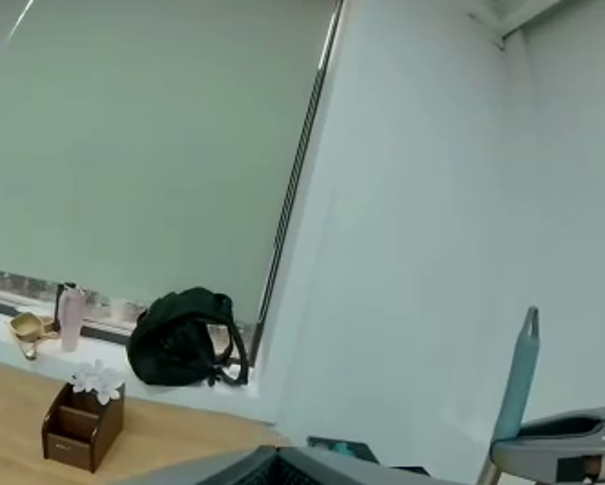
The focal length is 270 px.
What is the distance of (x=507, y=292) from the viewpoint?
3.996ft

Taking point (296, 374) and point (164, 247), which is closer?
point (296, 374)

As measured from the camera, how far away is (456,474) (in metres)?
0.940

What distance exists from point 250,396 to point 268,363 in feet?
0.489

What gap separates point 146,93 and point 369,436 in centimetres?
181.2

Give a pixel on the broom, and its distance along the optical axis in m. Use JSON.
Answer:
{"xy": [516, 374], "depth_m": 0.174}

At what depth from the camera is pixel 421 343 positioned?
1.111m

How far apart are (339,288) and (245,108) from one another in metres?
0.886

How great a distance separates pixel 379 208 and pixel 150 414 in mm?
1042

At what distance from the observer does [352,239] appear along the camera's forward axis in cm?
106.0

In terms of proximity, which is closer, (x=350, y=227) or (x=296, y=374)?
(x=296, y=374)

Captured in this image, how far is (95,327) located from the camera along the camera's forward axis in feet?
3.337

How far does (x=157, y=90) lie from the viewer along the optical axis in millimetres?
1114

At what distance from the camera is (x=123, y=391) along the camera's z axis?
0.408m

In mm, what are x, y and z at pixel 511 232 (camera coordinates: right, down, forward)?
(1072, -102, 1300)

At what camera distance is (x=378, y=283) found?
107.2 cm

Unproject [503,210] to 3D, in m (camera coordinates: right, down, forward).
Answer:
(1.036, -0.210, 1.323)
